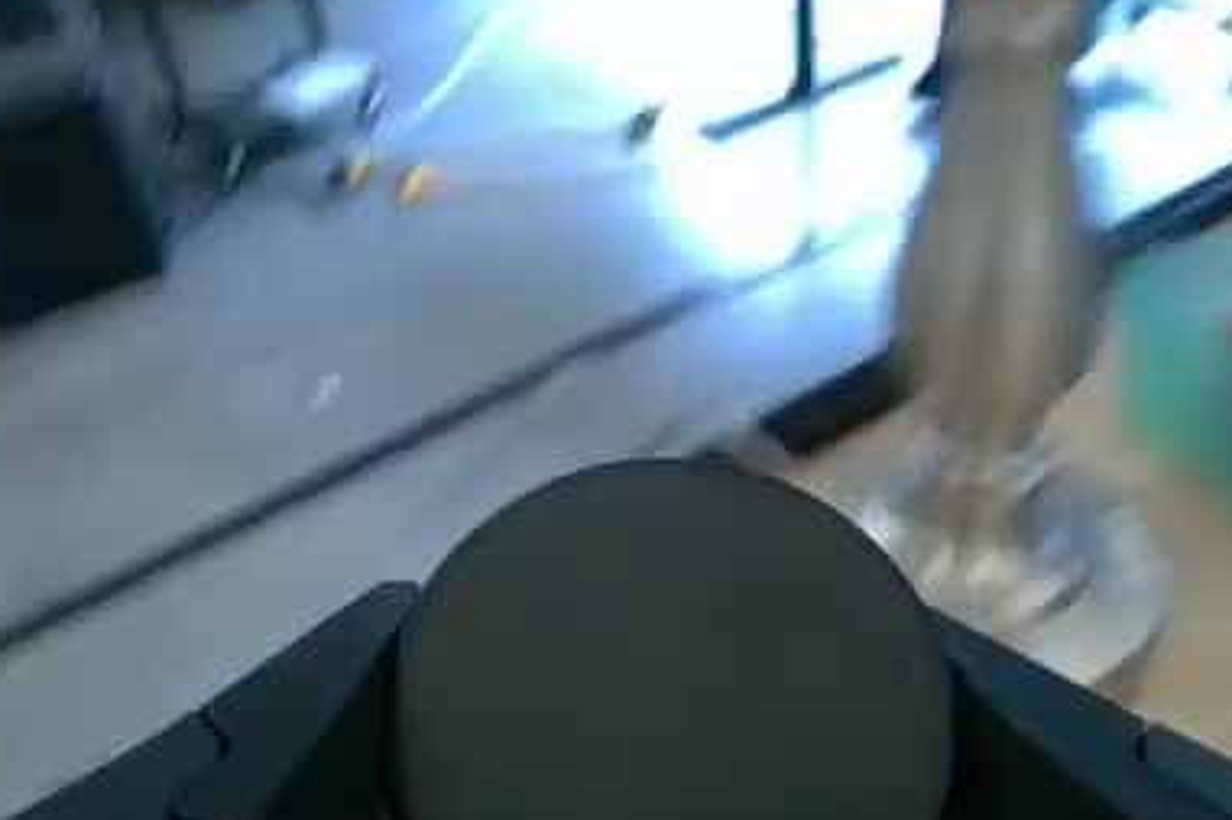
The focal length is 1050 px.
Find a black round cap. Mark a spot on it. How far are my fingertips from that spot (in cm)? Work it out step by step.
Where the fingertips would meet: pixel (632, 631), depth ≈ 11.0 cm
Black round cap: pixel (672, 747), depth ≈ 8.1 cm
Forward = object depth - fingertip depth = 8.1 - 11.0 = -2.9 cm
Right of the fingertips ≈ 0.1 cm
Down from the fingertips ≈ 0.4 cm
Straight-line distance = √(forward² + right² + down²) = √((-2.9)² + 0.1² + 0.4²) = 2.9 cm
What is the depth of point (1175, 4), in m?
2.631
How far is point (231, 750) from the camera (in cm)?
6.9
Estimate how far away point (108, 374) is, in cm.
236.8
